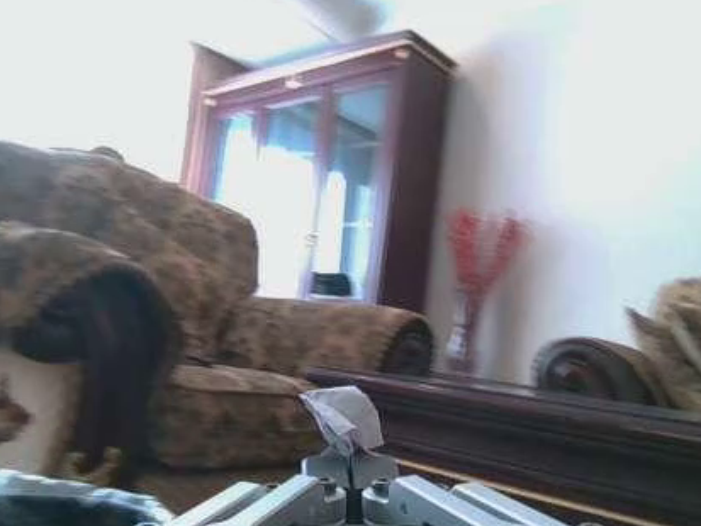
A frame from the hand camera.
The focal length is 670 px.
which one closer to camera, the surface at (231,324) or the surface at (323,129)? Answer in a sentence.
It's the surface at (231,324).

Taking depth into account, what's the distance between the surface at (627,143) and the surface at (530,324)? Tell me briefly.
~82 cm

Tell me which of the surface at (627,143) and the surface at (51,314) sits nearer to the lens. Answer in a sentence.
The surface at (51,314) is closest.

